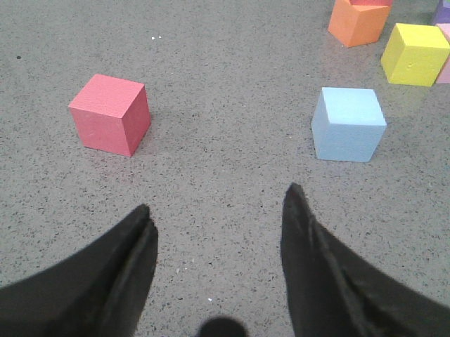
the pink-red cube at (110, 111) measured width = 9.4 centimetres.
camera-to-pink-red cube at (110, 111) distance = 35.5 centimetres.
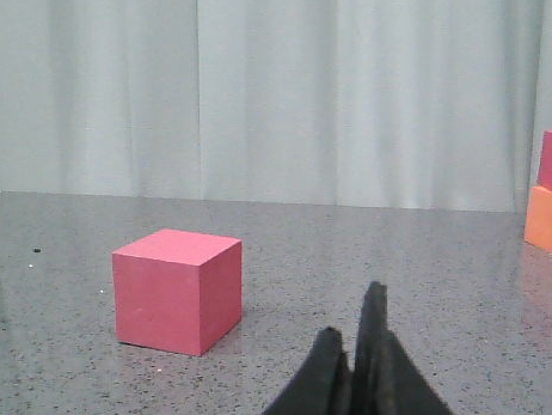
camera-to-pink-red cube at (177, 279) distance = 35.7 centimetres.
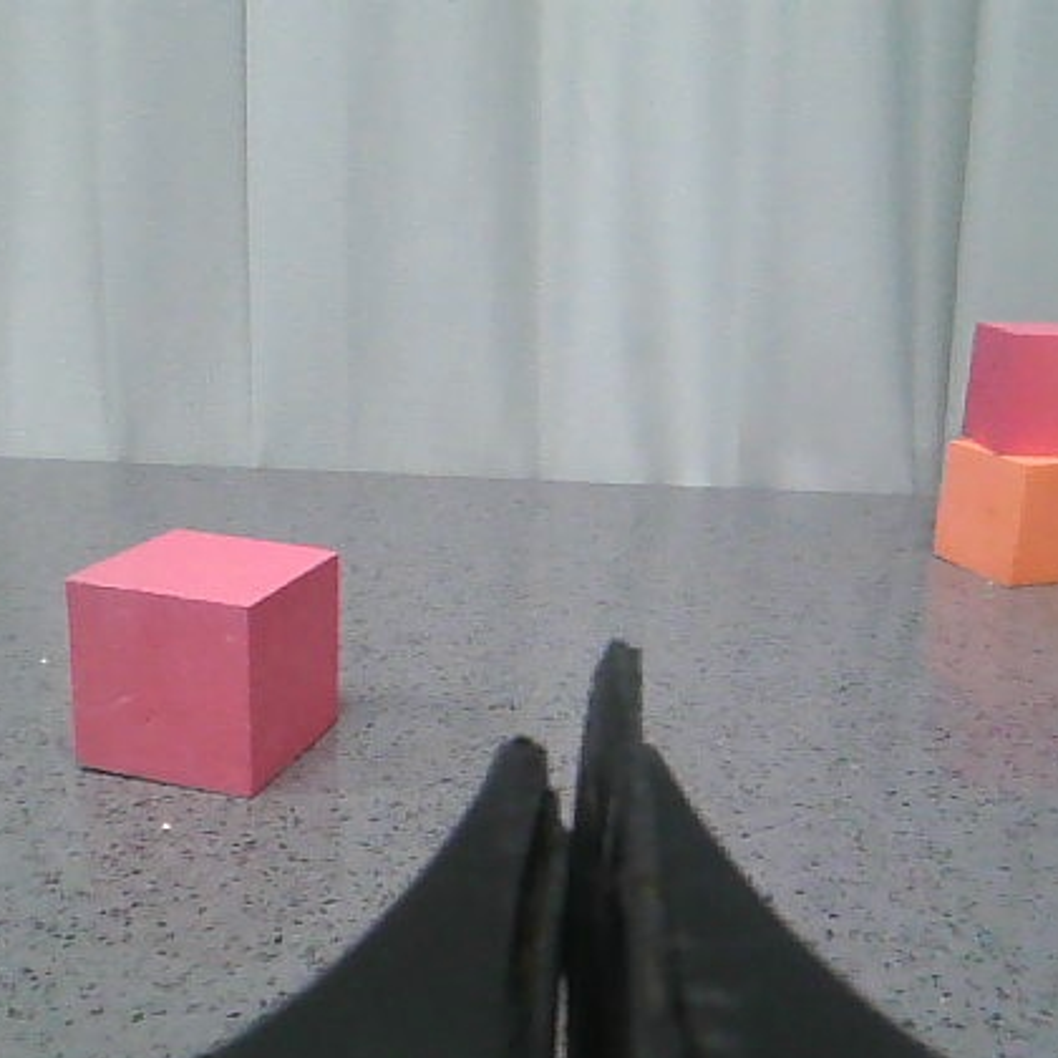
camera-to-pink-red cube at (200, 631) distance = 35.8 centimetres.
